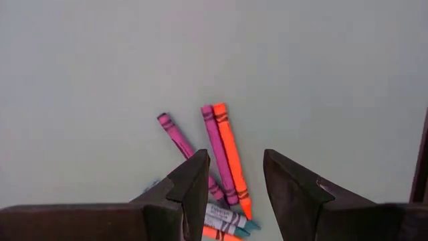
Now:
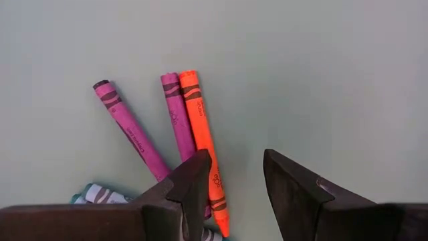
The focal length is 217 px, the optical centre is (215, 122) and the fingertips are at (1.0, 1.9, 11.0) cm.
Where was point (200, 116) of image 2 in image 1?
[229, 133]
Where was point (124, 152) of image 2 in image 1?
[176, 160]
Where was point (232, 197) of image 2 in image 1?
[253, 189]
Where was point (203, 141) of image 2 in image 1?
[230, 150]
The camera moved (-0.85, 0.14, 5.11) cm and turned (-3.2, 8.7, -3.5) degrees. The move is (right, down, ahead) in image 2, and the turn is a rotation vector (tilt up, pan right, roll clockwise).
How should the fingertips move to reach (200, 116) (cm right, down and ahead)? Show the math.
In image 1: (229, 133)
Lens distortion: small
Corrected for the turn = (229, 133) rotated by (3.2, -8.7, 3.5) degrees = (196, 121)
Shift in y = 121 - 116 = 5 px, too small to triangulate
Depth ≈ 10.9 cm
Right of the camera = (x - centre x) · depth / focal length = (200 - 215) · 10.9 / 217 = -0.8 cm
Down from the camera = (y - centre y) · depth / focal length = (116 - 122) · 10.9 / 217 = -0.3 cm
From the fingertips = (right, down, depth) - fingertips = (-0.8, -0.3, 10.9) - (1.0, 1.9, 11.0) = (-1.8, -2.2, -0.1) cm
Is that point where the fingertips would close? no
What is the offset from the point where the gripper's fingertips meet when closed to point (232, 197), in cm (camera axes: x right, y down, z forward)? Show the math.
In image 1: (253, 189)
Lens distortion: small
Corrected for the turn = (253, 189) rotated by (3.2, -8.7, 3.5) degrees = (216, 176)
Shift in y = 176 - 197 = -21 px
Pixels from centre = 176 - 122 = 54 px
Depth = (focal length · move down - pixels from centre · move ahead) / shift = (217 · 0.14 - 54 · 5.11) / (-21) = (30.38 - 275.94) / (-21) = -245.56 / (-21) = 11.7 cm
Right of the camera = (x - centre x) · depth / focal length = (232 - 215) · 11.7 / 217 = 0.9 cm
Down from the camera = (y - centre y) · depth / focal length = (197 - 122) · 11.7 / 217 = 4.0 cm
From the fingertips = (right, down, depth) - fingertips = (0.9, 4.0, 11.7) - (1.0, 1.9, 11.0) = (-0.1, 2.1, 0.7) cm
Is that point where the fingertips would close? no
